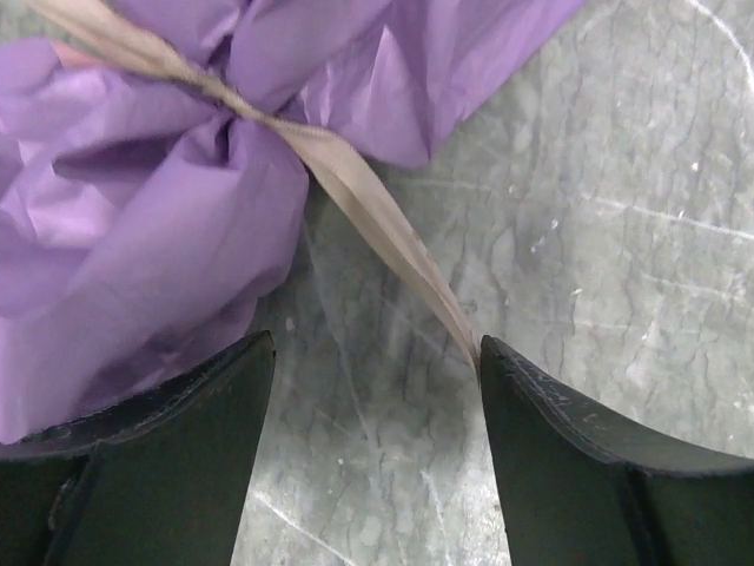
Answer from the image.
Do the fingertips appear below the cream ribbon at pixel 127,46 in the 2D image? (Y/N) Y.
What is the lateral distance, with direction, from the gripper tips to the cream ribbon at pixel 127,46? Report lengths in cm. 6.7 left
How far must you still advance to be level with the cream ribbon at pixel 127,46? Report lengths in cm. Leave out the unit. 5.5
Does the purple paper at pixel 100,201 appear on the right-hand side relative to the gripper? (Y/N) N.
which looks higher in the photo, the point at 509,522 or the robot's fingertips The robot's fingertips.
